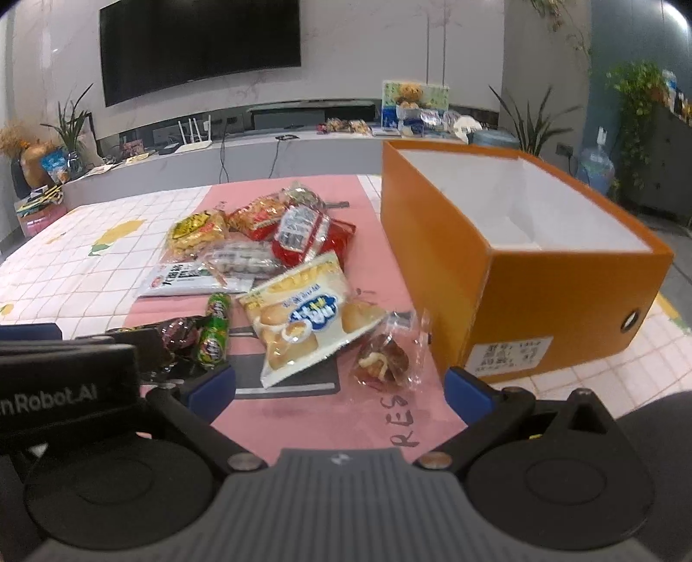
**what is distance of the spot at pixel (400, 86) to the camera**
1.56 m

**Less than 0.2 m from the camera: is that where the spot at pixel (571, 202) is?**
no

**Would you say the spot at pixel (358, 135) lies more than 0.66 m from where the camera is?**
yes

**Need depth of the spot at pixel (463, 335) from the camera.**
0.20 m

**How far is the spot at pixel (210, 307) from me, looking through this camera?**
0.28 m

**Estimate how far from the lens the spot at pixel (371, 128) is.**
1.69 m

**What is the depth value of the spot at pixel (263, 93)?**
1.58 m

